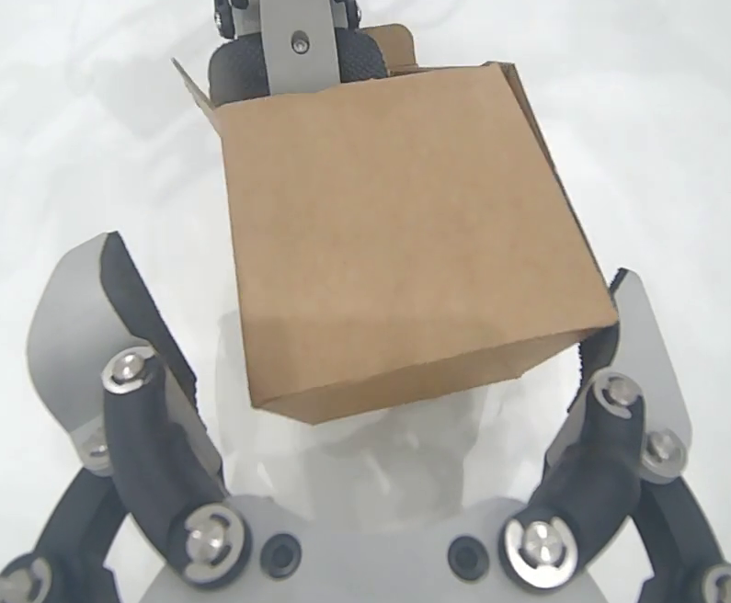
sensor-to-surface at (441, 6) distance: 23.2 cm.
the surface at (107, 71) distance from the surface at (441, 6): 19.0 cm.
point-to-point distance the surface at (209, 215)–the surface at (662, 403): 17.8 cm.
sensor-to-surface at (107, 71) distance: 22.3 cm.
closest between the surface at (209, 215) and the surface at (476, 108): The surface at (476, 108).
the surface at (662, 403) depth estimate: 8.5 cm.
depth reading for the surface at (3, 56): 22.9 cm.
